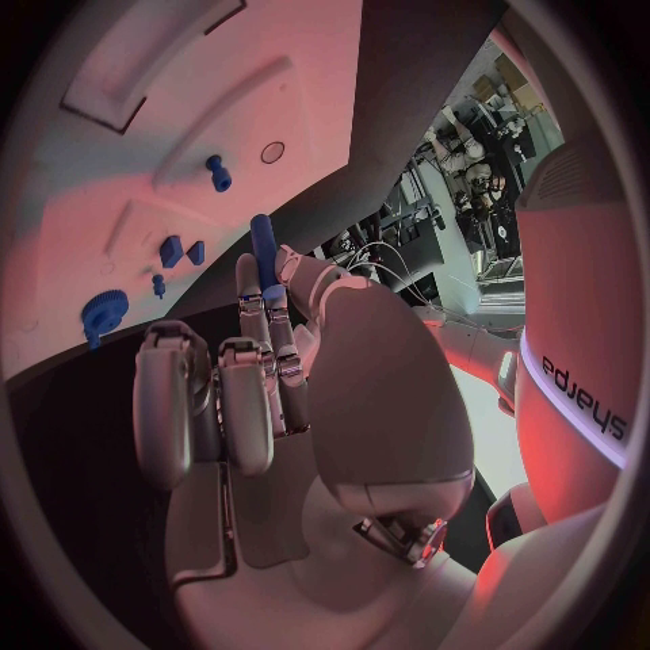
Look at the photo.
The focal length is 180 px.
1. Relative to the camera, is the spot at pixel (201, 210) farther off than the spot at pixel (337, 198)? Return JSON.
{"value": false}
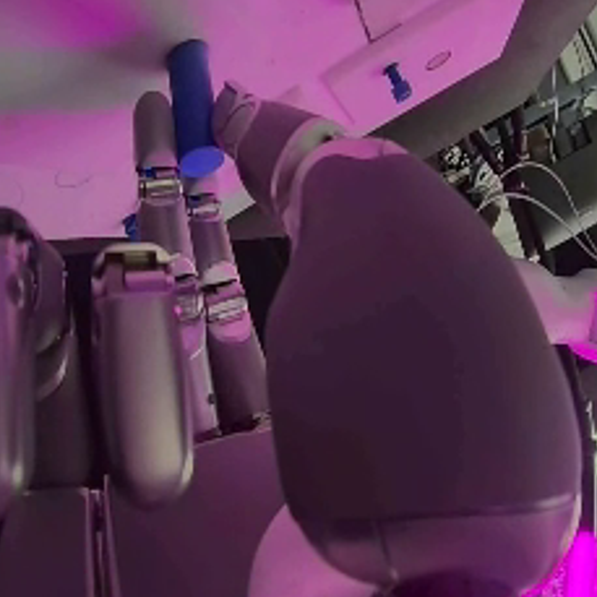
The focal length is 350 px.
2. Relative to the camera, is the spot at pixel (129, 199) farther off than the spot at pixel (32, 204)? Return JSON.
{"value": true}
